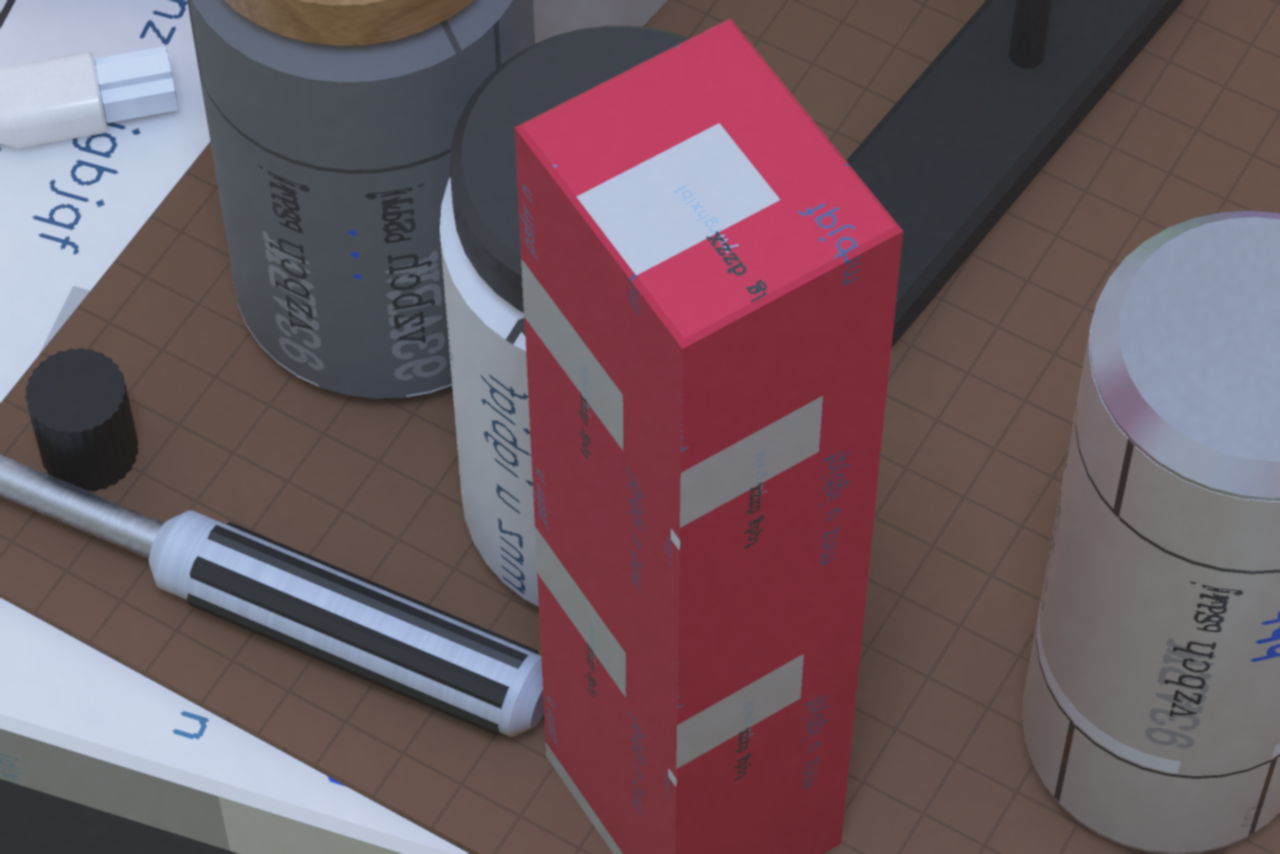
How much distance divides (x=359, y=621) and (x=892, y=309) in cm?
18.7

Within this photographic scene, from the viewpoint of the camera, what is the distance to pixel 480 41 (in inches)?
25.62

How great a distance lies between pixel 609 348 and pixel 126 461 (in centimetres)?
20.9

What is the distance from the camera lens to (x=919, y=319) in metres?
0.748

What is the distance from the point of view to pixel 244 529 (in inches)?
27.95

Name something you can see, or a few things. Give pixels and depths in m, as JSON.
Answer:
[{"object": "screwdriver", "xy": [310, 606], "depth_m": 0.696}, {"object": "plug", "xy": [81, 94], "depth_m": 0.765}]

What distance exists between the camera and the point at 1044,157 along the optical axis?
0.761 metres

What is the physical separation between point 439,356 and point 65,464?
0.074 metres

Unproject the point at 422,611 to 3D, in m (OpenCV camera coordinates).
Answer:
(-0.040, 0.034, 0.695)

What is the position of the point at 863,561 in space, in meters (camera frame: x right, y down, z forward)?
(0.035, 0.021, 0.598)

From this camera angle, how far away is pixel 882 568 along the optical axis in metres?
0.718

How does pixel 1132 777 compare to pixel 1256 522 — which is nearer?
pixel 1256 522

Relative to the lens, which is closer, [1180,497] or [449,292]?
[1180,497]

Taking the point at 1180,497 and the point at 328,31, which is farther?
the point at 328,31

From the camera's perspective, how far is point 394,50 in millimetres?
644

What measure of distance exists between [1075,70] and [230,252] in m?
0.175

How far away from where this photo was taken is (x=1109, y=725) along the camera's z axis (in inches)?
25.62

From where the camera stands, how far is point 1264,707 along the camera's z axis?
636mm
